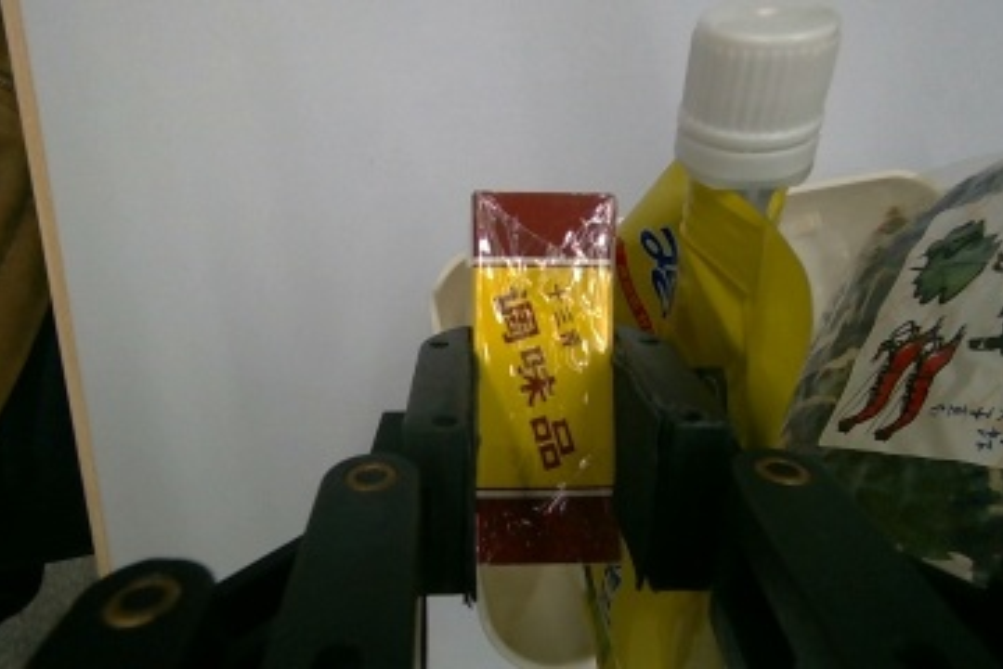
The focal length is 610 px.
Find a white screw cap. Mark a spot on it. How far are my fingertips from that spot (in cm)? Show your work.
Where the fingertips would meet: at (534, 370), depth ≈ 11.2 cm
White screw cap: at (750, 93), depth ≈ 10.0 cm
Forward = object depth - fingertip depth = 10.0 - 11.2 = -1.2 cm
Right of the fingertips ≈ 3.5 cm
Down from the fingertips ≈ -4.7 cm
Distance = √(forward² + right² + down²) = √((-1.2)² + 3.5² + (-4.7)²) = 6.0 cm
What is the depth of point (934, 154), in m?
0.32
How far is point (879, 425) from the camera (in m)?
0.19
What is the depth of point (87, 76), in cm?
27.6
